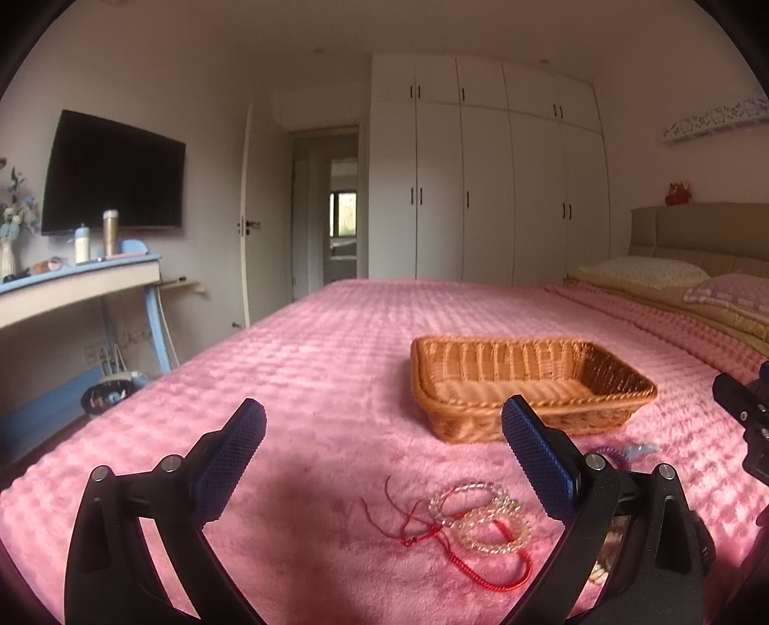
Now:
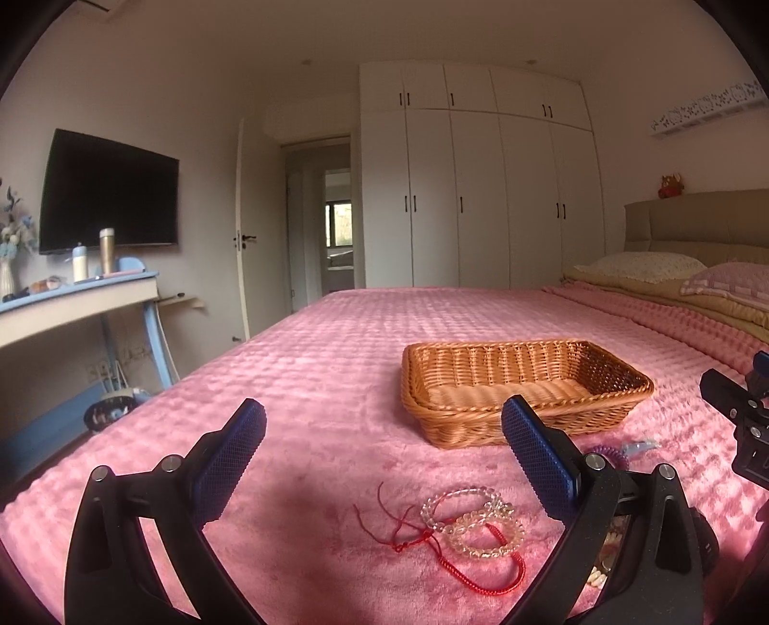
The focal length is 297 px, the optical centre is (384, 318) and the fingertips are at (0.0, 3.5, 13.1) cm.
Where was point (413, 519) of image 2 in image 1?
[421, 514]
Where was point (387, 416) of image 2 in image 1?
[393, 408]
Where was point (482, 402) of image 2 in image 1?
[489, 398]
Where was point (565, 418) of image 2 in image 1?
[570, 417]
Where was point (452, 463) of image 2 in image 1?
[458, 457]
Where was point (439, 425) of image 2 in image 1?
[448, 419]
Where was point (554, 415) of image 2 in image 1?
[560, 414]
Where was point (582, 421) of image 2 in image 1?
[586, 421]
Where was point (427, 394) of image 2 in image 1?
[434, 388]
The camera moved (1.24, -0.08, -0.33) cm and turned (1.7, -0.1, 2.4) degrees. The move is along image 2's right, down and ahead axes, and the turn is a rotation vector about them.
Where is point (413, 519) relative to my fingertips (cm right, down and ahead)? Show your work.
Match in image 1: (421, 514)
Lens distortion: too large to triangulate
Depth by eye ≈ 18.2 cm
Right of the camera ≈ 2.2 cm
Down from the camera ≈ 14.9 cm
Offset = (right, down, depth) - fingertips = (2.2, 14.9, 18.2) - (0.0, 3.5, 13.1) = (2.2, 11.4, 5.1) cm
Is that point where the fingertips would close? no
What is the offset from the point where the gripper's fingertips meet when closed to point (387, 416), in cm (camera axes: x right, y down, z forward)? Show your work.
Match in image 1: (393, 408)
Lens distortion: small
Without the rotation = (393, 408) rotated by (-1.7, 0.1, -2.4) degrees = (398, 417)
Shift in x = 398 - 387 = 11 px
Pixels from centre = 398 - 384 = 14 px
Depth = (focal length × move right - pixels from centre × move ahead) / shift = (297 × 1.24 - 14 × (-0.33)) / 11 = (368.28 - (-4.62)) / 11 = 372.9 / 11 = 33.9 cm
Right of the camera ≈ 0.3 cm
Down from the camera ≈ 11.7 cm
Offset = (right, down, depth) - fingertips = (0.3, 11.7, 33.9) - (0.0, 3.5, 13.1) = (0.3, 8.2, 20.8) cm
Is that point where the fingertips would close? no
